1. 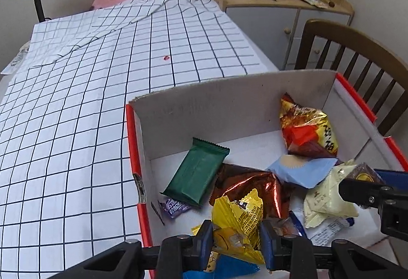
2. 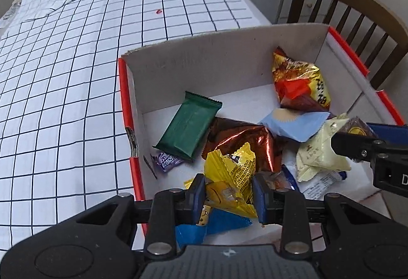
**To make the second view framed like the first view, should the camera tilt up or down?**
up

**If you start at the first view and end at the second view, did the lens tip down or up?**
down

